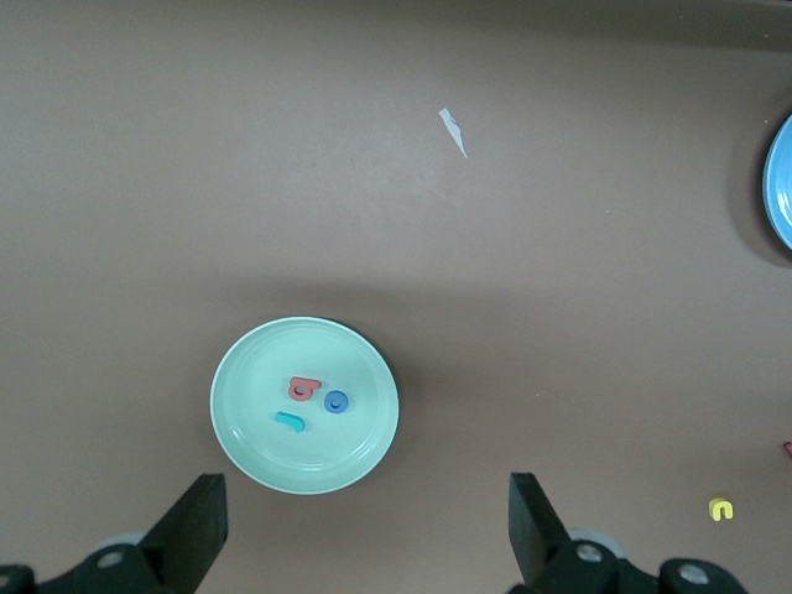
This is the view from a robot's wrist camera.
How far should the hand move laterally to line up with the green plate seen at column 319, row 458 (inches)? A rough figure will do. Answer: From here, 3 in left.
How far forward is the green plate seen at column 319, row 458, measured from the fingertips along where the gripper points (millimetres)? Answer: About 358 mm, forward only.
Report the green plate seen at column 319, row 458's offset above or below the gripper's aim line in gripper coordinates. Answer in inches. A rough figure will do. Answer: You'd move 6 in down.
